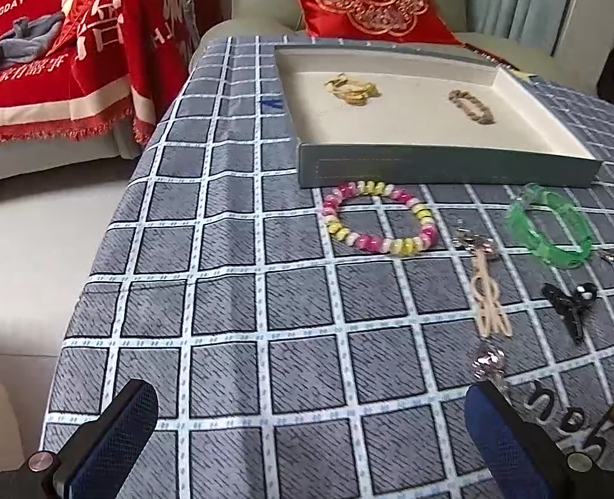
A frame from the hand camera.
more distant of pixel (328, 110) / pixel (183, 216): pixel (328, 110)
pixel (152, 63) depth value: 0.728 metres
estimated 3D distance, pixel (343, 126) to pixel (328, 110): 0.030 metres
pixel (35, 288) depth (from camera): 0.821 metres
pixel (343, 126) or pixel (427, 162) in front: pixel (427, 162)
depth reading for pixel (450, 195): 0.254 metres
